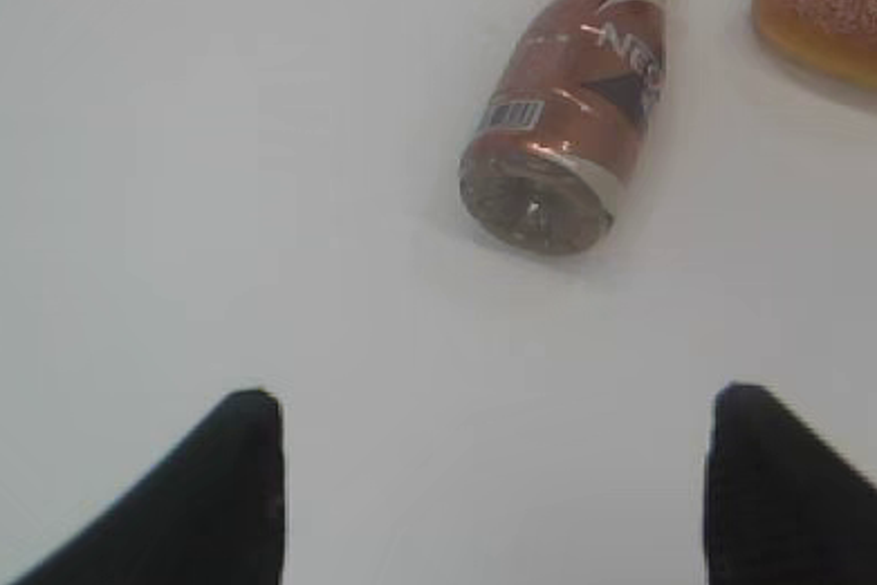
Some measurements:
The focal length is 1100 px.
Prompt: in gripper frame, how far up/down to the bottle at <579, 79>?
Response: 33 millimetres down.

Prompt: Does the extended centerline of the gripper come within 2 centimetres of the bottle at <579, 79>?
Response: Nope.

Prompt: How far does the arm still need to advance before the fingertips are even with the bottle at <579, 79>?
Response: About 267 millimetres.

